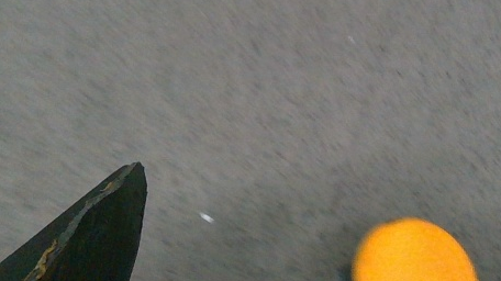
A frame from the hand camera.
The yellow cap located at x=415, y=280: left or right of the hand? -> Going by the photo, right.
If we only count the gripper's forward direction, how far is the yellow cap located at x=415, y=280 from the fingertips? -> 0.8 cm ahead.
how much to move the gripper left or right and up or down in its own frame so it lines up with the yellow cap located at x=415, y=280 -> It's 3.3 cm right and 5.1 cm down.
